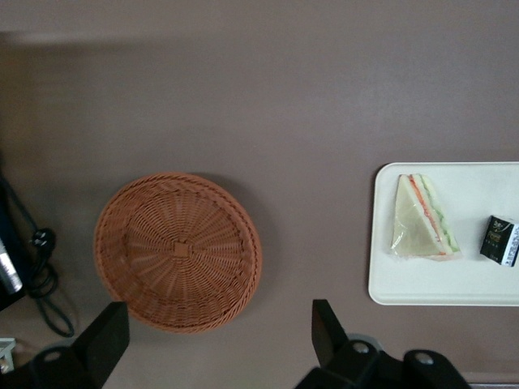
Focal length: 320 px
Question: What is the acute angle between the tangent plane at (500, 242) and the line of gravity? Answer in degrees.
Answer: about 4°

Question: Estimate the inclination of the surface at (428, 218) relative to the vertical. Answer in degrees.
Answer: about 89°

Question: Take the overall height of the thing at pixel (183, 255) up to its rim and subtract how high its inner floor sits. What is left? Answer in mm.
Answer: about 43 millimeters

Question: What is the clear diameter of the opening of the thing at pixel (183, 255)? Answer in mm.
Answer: about 276 millimeters

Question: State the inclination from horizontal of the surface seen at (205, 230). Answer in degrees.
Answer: about 3°

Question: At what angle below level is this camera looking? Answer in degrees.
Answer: about 78°

